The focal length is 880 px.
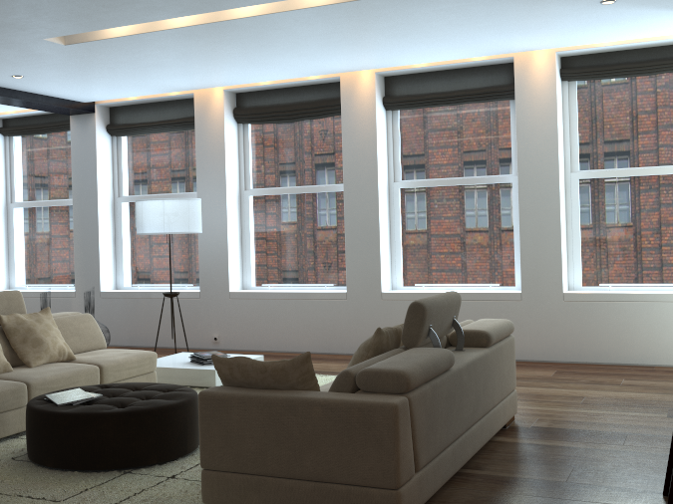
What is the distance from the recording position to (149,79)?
9154mm

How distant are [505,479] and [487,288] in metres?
4.67

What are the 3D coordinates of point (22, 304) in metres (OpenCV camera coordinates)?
(-2.48, 0.41, 6.84)

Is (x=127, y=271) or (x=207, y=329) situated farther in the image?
(x=127, y=271)

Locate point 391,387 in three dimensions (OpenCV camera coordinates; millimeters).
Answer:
(246, 615, 4048)

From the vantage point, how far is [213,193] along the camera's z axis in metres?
10.1

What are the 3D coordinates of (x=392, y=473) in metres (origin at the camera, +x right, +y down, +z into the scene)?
(0.24, 0.95, 3.85)

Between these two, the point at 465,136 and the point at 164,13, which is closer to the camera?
the point at 164,13

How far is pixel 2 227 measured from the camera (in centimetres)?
1168

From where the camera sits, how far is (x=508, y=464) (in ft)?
16.6

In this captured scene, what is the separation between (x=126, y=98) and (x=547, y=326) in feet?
18.3

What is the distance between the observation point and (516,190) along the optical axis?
9149 millimetres

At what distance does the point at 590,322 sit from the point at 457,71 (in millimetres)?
2887

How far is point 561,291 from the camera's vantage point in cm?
870

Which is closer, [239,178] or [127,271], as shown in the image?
[239,178]

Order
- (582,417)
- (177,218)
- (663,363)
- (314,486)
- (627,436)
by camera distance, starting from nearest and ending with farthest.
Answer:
(314,486)
(627,436)
(582,417)
(663,363)
(177,218)

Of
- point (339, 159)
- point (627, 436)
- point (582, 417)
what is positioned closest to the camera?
point (627, 436)

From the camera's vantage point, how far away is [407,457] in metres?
3.95

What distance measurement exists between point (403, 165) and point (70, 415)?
5549 millimetres

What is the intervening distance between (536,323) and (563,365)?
18.8 inches

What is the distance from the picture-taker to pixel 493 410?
552cm

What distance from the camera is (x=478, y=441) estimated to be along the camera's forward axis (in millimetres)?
5136

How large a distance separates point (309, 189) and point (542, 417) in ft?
14.9
